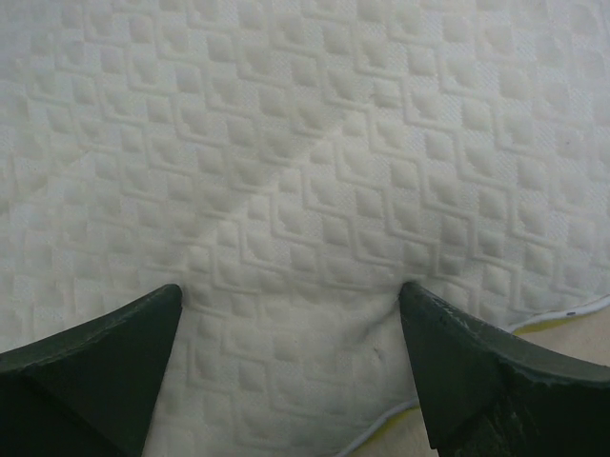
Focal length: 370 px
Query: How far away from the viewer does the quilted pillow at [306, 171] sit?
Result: 130mm.
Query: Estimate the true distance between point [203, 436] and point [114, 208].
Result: roughly 89mm
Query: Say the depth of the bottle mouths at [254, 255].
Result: No bottle mouths in view, so I can't say.
